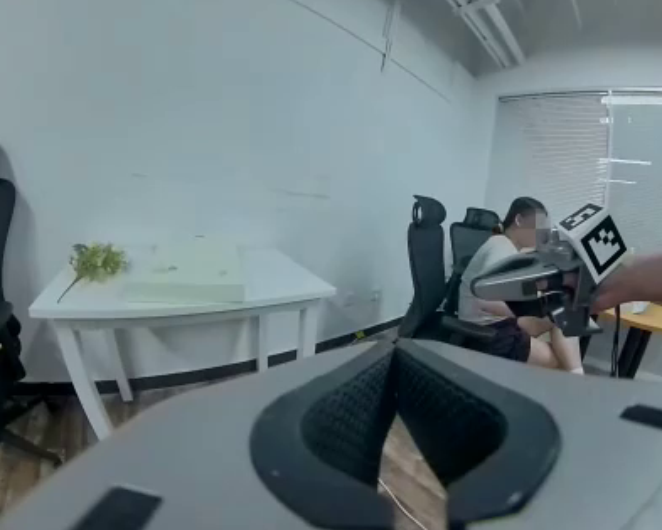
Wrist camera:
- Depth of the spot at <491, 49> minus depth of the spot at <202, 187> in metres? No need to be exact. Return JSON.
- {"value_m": 0.3}
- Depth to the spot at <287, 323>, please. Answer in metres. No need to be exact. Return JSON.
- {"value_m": 1.6}
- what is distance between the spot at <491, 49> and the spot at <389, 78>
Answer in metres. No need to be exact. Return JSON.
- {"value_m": 1.2}
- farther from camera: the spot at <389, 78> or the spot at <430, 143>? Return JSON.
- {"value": "spot at <430, 143>"}
